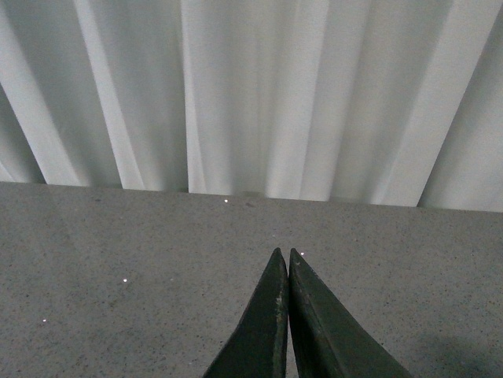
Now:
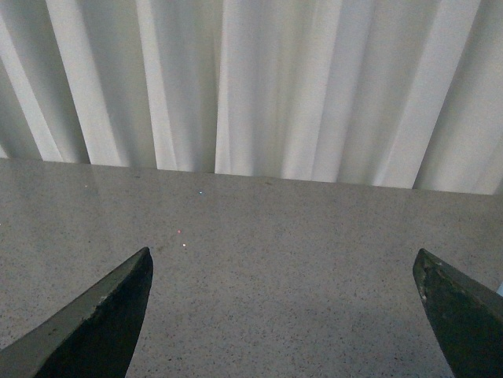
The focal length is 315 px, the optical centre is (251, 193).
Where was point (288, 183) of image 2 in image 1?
[272, 203]
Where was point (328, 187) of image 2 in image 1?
[319, 208]
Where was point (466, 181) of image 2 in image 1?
[479, 199]
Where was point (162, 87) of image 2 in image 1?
[115, 97]
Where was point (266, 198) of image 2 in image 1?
[246, 224]
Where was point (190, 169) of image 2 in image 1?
[160, 189]
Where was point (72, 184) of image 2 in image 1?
[20, 210]
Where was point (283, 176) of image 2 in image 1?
[267, 195]
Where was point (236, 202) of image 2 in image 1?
[210, 232]
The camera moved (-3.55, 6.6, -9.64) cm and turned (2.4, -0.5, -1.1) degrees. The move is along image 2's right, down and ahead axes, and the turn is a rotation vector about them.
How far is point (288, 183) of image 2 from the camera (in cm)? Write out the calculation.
In image 1: (272, 203)
Lens distortion: small
Corrected for the turn = (272, 203) rotated by (-2.4, 0.5, 1.1) degrees = (274, 217)
Disparity in y = 217 - 183 = 34 px
Pixels from centre = 217 - 193 = 24 px
Depth = (focal length * move down - pixels from centre * move ahead) / disparity = (315 * 6.6 - 24 * (-9.64)) / 34 = (2079 - (-231.36)) / 34 = 2310.36 / 34 = 68.0 cm
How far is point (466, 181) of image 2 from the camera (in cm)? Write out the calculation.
In image 1: (479, 199)
Lens distortion: small
Corrected for the turn = (479, 199) rotated by (-2.4, 0.5, 1.1) degrees = (483, 217)
Disparity in y = 217 - 181 = 36 px
Pixels from centre = 217 - 193 = 24 px
Depth = (focal length * move down - pixels from centre * move ahead) / disparity = (315 * 6.6 - 24 * (-9.64)) / 36 = (2079 - (-231.36)) / 36 = 2310.36 / 36 = 64.2 cm
